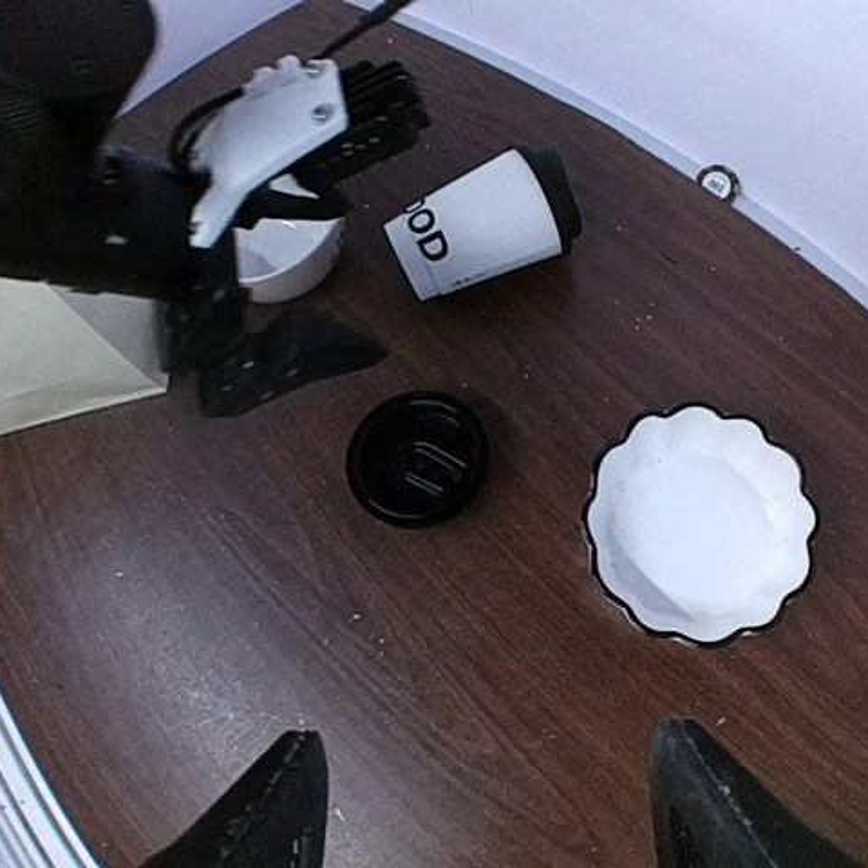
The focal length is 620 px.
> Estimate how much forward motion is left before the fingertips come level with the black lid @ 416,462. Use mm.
283 millimeters
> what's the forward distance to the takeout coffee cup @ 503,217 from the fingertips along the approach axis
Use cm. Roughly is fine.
34 centimeters
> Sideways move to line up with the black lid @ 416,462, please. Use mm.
42 millimeters to the left
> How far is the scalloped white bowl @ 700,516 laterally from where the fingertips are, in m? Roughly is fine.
0.13 meters to the right
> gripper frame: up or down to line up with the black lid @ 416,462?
down
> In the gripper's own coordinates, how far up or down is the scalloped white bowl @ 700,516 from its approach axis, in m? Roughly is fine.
0.10 meters down
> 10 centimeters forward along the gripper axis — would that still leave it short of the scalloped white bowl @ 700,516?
yes
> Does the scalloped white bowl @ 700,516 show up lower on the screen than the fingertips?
no
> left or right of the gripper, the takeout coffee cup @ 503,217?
right
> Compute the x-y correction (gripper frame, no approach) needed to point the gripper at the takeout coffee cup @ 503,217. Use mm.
13 millimeters to the right, 60 millimeters up
